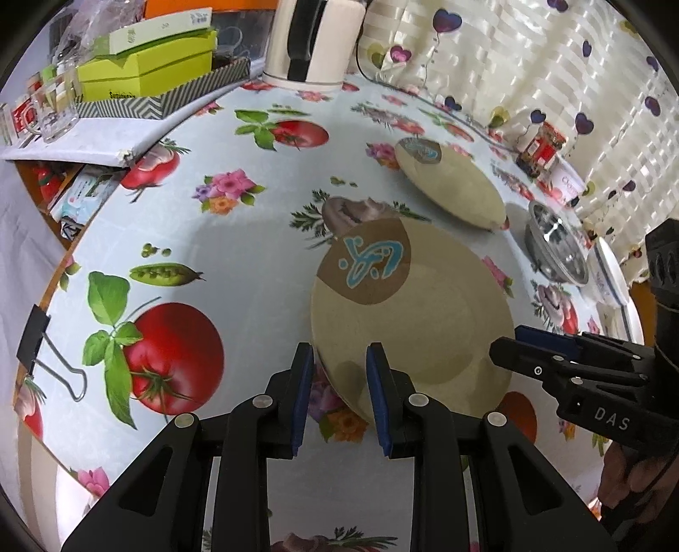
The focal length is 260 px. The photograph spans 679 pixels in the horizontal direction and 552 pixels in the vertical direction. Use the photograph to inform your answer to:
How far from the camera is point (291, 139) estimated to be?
242mm

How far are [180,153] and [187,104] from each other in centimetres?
14.4

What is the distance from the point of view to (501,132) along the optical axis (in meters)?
0.487

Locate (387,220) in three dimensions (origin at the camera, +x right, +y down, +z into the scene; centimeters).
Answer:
(3.5, -4.5, 17.4)

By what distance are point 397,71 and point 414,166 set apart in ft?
1.349

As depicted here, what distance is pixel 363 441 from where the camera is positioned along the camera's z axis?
12.6 centimetres

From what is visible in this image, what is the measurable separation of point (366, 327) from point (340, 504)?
0.340 feet

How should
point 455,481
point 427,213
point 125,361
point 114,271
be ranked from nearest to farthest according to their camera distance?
point 455,481 → point 125,361 → point 114,271 → point 427,213

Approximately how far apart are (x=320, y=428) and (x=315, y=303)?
6.8cm

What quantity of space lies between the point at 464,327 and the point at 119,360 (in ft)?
0.734

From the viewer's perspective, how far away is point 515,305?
8.10 inches

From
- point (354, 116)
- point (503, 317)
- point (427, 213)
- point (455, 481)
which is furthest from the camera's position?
point (354, 116)

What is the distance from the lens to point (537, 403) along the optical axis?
0.528 ft

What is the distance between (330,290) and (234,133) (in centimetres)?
21.6

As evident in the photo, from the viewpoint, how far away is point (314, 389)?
0.136 m

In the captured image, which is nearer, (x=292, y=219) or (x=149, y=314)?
(x=149, y=314)

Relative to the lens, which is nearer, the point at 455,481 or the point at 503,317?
the point at 455,481

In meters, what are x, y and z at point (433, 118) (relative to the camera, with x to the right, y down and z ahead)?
(0.184, -0.321, 0.403)

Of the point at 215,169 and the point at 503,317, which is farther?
the point at 215,169

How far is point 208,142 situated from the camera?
0.215m

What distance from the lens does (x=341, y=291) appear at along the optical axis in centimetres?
14.4

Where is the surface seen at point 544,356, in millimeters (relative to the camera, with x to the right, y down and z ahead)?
(116, 40, 108)

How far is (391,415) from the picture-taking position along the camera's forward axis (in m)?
0.073
